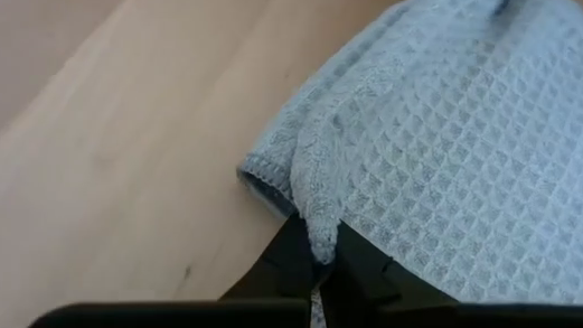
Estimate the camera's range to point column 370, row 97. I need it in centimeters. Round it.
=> about 13 cm
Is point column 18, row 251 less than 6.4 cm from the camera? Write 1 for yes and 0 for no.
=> 0
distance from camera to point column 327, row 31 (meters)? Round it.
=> about 0.15 m
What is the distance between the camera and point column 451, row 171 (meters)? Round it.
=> about 0.13 m
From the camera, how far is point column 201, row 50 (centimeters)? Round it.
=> about 14 cm
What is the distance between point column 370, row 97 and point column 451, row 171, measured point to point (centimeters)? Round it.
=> about 4 cm
